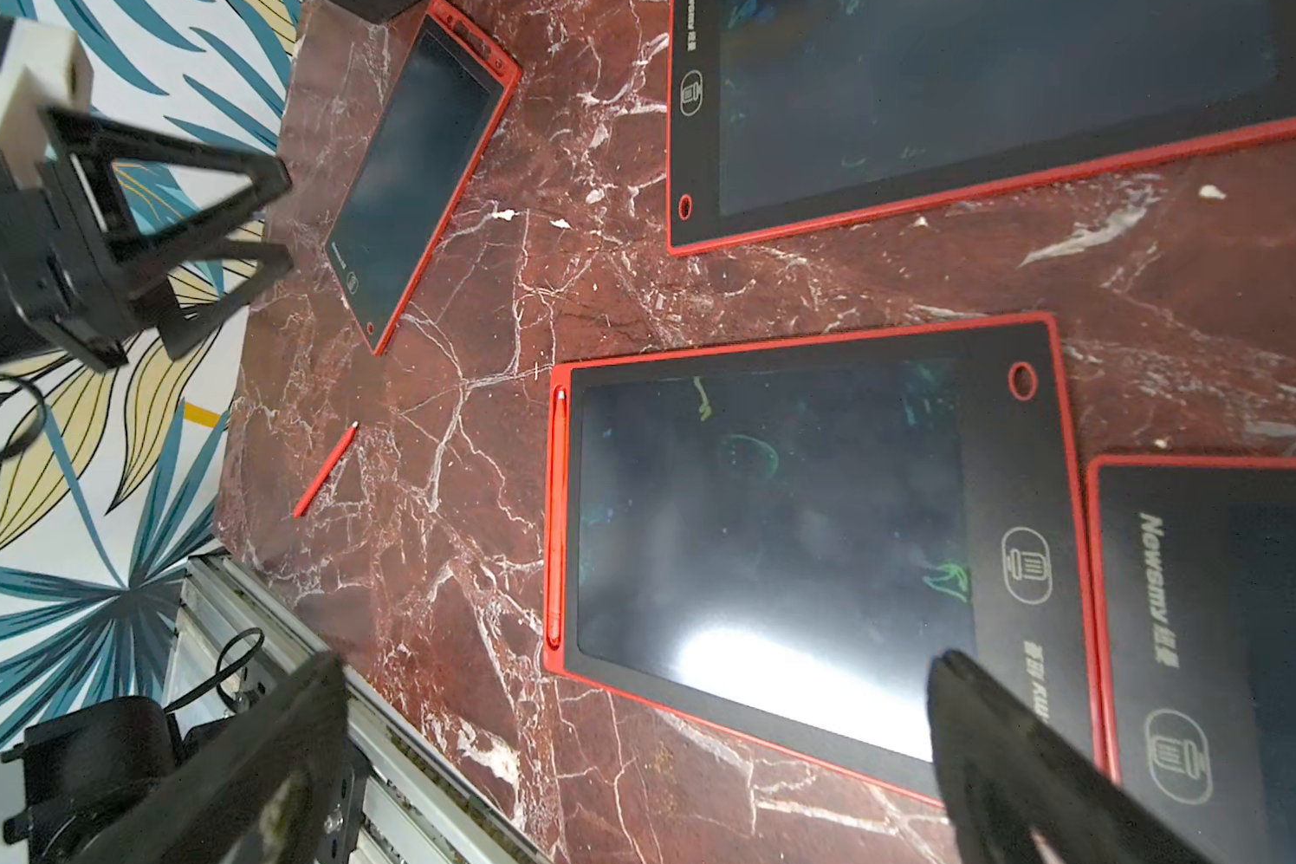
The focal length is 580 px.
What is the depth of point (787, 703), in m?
0.218
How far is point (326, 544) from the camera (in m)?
0.457
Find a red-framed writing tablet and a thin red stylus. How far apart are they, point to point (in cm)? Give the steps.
Red-framed writing tablet: pixel (413, 168), depth ≈ 43.7 cm
Thin red stylus: pixel (327, 470), depth ≈ 46.8 cm
Offset in the image plane ≈ 23.1 cm
Depth offset = 46.8 − 43.7 = 3.1 cm
Distance = √(offset in the image plane² + depth offset²) = √(23.1² + 3.1²) = 23.3 cm
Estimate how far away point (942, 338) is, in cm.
20.0
